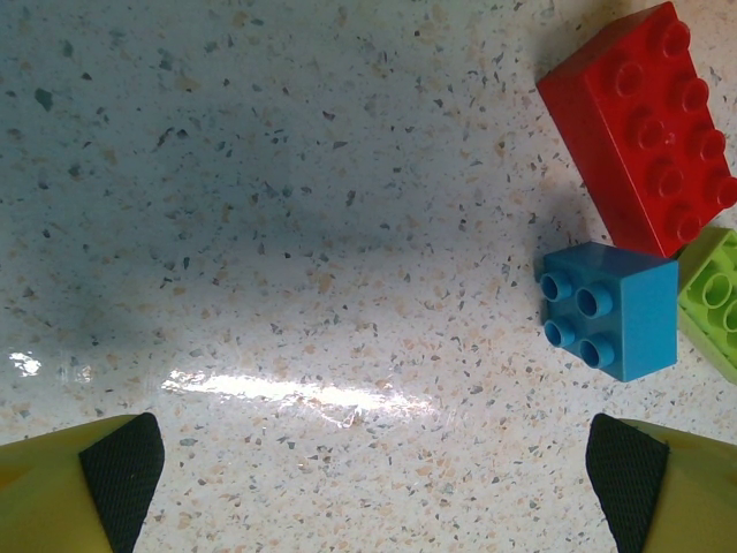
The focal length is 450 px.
the red brick located at <645, 127> distance along gripper axis (inches):
2
pre-approach gripper alignment for the red brick located at <645, 127> (inches; use signs: + is right and up):
[+3, +2]
the lime brick located at <714, 294> depth along approach from the fingertips (inches):
3
Tool tip up/down in camera frame to the blue lego located at <610, 305>:
up
the blue lego located at <610, 305> L/R of the fingertips:
right
